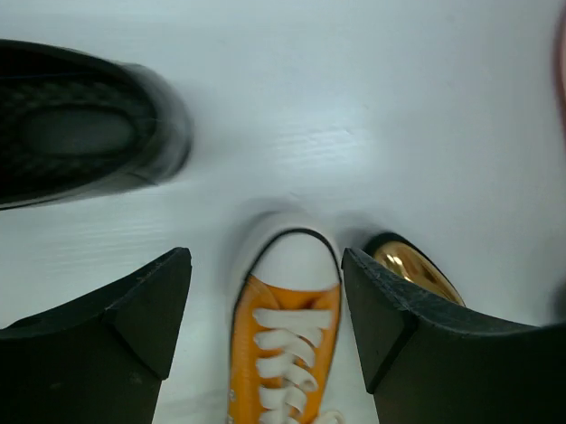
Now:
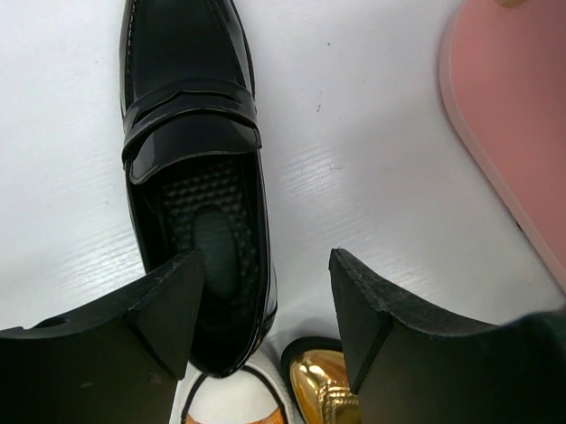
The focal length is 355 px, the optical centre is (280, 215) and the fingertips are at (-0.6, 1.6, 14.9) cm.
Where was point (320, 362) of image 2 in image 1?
[400, 252]
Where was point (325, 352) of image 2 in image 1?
[406, 247]
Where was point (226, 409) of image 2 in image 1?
[295, 272]
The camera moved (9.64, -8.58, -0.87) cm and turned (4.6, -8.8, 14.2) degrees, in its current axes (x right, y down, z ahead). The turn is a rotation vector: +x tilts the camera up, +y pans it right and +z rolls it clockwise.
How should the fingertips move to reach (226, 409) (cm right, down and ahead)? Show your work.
In image 1: (295, 272)
Lens distortion: small
Corrected for the turn = (295, 272) rotated by (-4.6, 8.8, -14.2) degrees = (368, 290)
Parallax in x = 368 - 226 = 142 px
Pixels from centre = 368 - 280 = 88 px
Depth = (focal length × move right - pixels from centre × move ahead) / parallax = (355 × 9.64 - 88 × (-0.87)) / 142 = (3422.2 - (-76.56)) / 142 = 3498.76 / 142 = 24.6 cm
Right of the camera ≈ -3.8 cm
Down from the camera ≈ 13.6 cm
Offset = (right, down, depth) - fingertips = (-3.8, 13.6, 24.6) - (-0.6, 1.6, 14.9) = (-3.2, 12.0, 9.7) cm
Between the fingers? no
